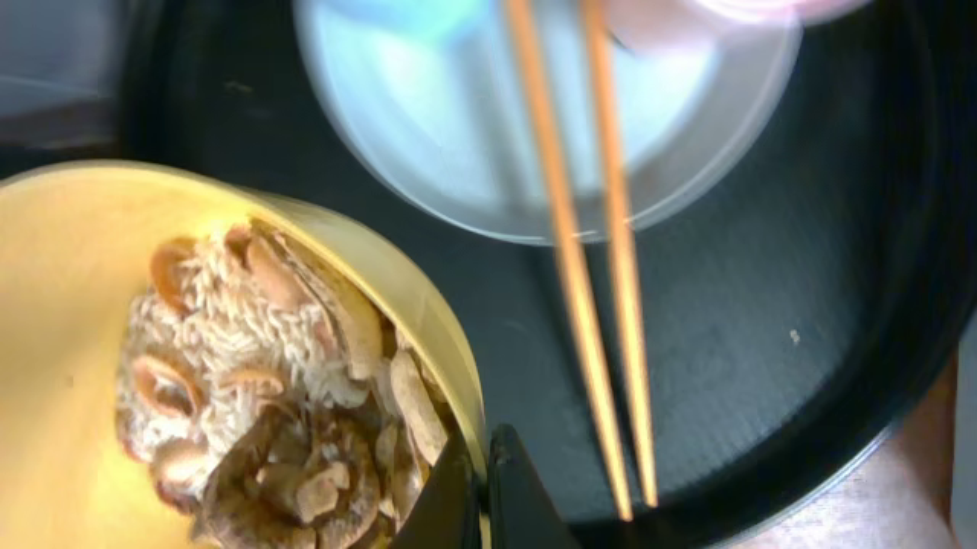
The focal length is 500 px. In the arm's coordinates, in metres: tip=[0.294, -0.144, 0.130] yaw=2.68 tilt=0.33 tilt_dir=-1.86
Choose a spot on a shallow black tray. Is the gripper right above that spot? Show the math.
Shallow black tray: pixel (815, 252)
Where the gripper would land: (506, 313)
Error right in the picture ≈ 0.134 m
Error up in the picture ≈ 0.029 m
Picture right, in the arm's axes = (cos(yaw), sin(yaw)) = (cos(2.68), sin(2.68)) = (-0.895, 0.445)
Picture up, in the arm's axes = (-sin(yaw), cos(yaw)) = (-0.445, -0.895)
Move = error right × picture right + error up × picture up = 0.134 × (-0.895, 0.445) + 0.029 × (-0.445, -0.895) = (-0.133, 0.034) m
Target = tip + move = (0.294, -0.144) + (-0.133, 0.034) = (0.161, -0.110) m
Length of the move = √((-0.133)² + 0.034²) = 0.137 m
Lined up (within 0.02 m)? 0.137 ≥ 0.02, so no
